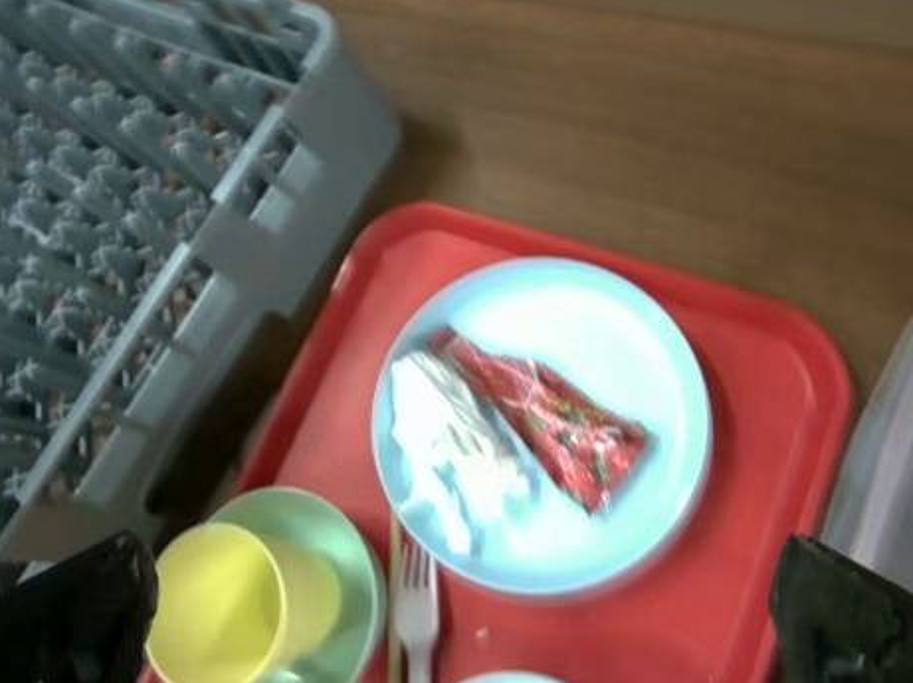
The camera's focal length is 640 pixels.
Query: Moving the white fork @ x=418, y=581 toward the cup @ x=252, y=588: is that a move to the left or to the right in this view?
Result: Left
Query: If we drive the gripper forward 0.079 metres, do the fingertips go past the point where they'd be even with the white fork @ x=418, y=581? Write 1 for yes and 0 for no.
Result: 0
